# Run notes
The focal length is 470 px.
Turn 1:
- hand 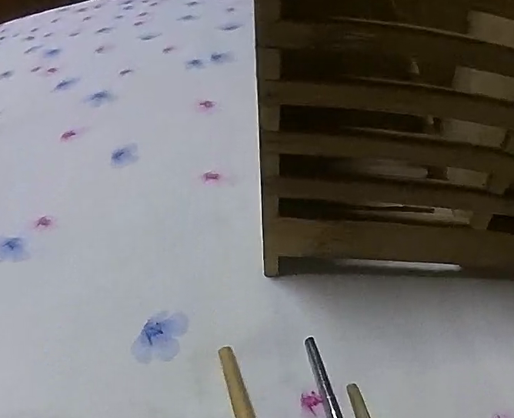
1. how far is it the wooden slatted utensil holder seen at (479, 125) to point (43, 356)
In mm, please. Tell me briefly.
About 144 millimetres, straight-line.
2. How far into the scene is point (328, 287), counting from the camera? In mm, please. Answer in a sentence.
That's 154 millimetres.
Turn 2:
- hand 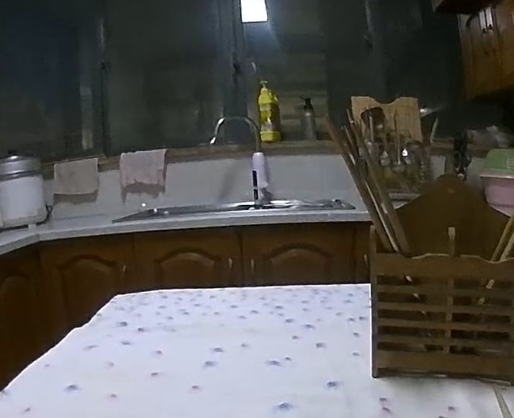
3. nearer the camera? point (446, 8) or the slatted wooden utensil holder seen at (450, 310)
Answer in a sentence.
It looks like the slatted wooden utensil holder seen at (450, 310) is nearer.
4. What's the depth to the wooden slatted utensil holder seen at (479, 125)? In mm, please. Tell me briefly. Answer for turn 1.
Estimated at 115 millimetres.
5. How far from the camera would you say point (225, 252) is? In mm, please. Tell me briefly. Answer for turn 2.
Roughly 1482 millimetres from the viewpoint.
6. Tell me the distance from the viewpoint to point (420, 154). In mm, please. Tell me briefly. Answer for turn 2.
Approximately 1757 millimetres.
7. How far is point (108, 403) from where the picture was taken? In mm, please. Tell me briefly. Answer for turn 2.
369 millimetres, roughly.
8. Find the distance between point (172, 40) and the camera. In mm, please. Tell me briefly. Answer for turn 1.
302 millimetres, roughly.
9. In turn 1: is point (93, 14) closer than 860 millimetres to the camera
yep
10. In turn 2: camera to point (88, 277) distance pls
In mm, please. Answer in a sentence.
Its depth is about 1517 millimetres.
